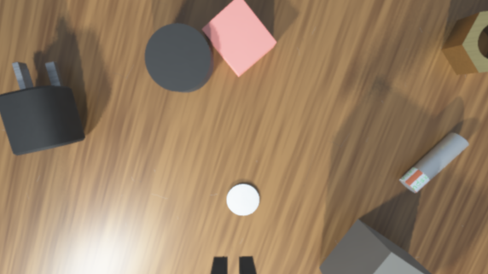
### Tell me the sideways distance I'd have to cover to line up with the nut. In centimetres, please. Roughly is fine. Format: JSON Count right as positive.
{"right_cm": 15}

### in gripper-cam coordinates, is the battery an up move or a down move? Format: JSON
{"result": "up"}

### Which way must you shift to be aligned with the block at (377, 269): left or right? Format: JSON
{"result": "right"}

